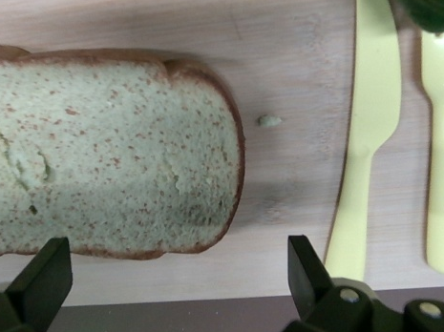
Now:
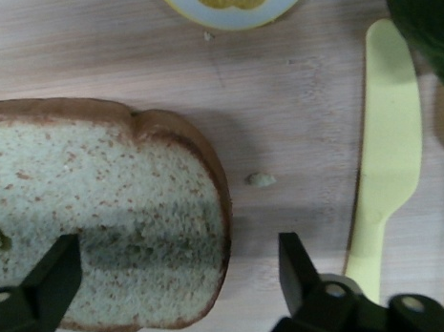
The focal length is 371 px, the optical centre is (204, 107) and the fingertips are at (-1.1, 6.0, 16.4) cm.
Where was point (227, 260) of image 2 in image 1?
[241, 187]
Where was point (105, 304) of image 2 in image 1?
[134, 231]
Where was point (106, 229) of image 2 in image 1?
[139, 159]
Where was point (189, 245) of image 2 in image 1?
[209, 173]
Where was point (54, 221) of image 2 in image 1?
[95, 153]
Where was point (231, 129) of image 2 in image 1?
[245, 76]
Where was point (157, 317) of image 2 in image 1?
[178, 242]
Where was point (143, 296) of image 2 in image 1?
[167, 222]
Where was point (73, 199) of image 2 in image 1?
[112, 133]
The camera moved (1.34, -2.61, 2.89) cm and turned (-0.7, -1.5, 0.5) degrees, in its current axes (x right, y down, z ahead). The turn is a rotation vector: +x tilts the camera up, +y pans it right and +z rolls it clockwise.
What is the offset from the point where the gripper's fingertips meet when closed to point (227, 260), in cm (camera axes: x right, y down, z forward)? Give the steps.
Match in image 1: (241, 187)
Lens distortion: small
With the camera's turn undone = (241, 187) rotated by (0.7, 1.5, -0.5) degrees = (251, 182)
Shift in y = 182 - 260 = -78 px
Pixels from centre = 182 - 107 = 75 px
Depth = (focal length × move down - pixels from centre × move ahead) / shift = (371 × (-2.61) - 75 × 2.89) / (-78) = (-968.31 - 216.75) / (-78) = -1185.06 / (-78) = 15.2 cm
Right of the camera = (x - centre x) × depth / focal length = (227 - 204) × 15.2 / 371 = 0.9 cm
Down from the camera = (y - centre y) × depth / focal length = (260 - 107) × 15.2 / 371 = 6.3 cm
From the fingertips = (right, down, depth) - fingertips = (0.9, 6.3, 15.2) - (-1.1, 6.0, 16.4) = (2.0, 0.3, -1.2) cm
Between the fingers? maybe
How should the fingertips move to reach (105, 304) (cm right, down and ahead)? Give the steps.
Match in image 1: (134, 231)
Lens distortion: small
With the camera's turn undone = (134, 231) rotated by (0.7, 1.5, -0.5) degrees = (145, 226)
Shift in y = 226 - 304 = -78 px
Pixels from centre = 226 - 107 = 119 px
Depth = (focal length × move down - pixels from centre × move ahead) / shift = (371 × (-2.61) - 119 × 2.89) / (-78) = (-968.31 - 343.91) / (-78) = -1312.22 / (-78) = 16.8 cm
Right of the camera ≈ -4.5 cm
Down from the camera ≈ 9.1 cm
From the fingertips = (right, down, depth) - fingertips = (-4.5, 9.1, 16.8) - (-1.1, 6.0, 16.4) = (-3.4, 3.1, 0.4) cm
Between the fingers? no
